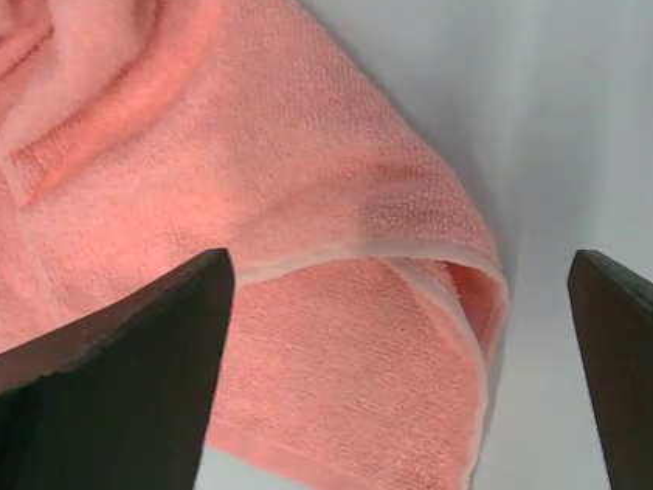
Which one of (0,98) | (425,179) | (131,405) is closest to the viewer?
(131,405)

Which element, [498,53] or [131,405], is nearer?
[131,405]

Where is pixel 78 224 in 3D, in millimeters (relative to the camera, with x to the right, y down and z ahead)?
(-118, -10, 299)

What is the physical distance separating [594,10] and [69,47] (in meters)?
0.234

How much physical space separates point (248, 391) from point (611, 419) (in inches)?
8.10

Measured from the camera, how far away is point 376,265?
0.859 ft

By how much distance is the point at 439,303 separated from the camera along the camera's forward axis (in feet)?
0.788

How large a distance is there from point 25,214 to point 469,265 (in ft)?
0.726

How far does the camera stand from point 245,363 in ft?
0.957

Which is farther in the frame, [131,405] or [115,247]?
[115,247]

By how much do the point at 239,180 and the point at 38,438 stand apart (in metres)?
0.198

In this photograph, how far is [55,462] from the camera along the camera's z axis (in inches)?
3.27

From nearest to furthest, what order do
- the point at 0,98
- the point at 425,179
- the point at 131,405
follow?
the point at 131,405 → the point at 425,179 → the point at 0,98

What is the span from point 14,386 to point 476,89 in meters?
0.241

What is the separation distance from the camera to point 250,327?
285 mm

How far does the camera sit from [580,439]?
0.822ft

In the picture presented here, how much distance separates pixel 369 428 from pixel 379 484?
0.028 meters

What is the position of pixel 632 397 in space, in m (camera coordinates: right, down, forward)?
(0.060, 0.030, 0.110)

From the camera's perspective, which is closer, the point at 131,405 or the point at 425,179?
the point at 131,405

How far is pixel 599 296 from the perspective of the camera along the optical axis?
5.04 inches

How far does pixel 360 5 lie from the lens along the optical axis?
0.965 feet

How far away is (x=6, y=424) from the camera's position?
0.074 meters

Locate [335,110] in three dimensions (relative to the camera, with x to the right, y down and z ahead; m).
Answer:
(0.004, -0.058, 0.258)
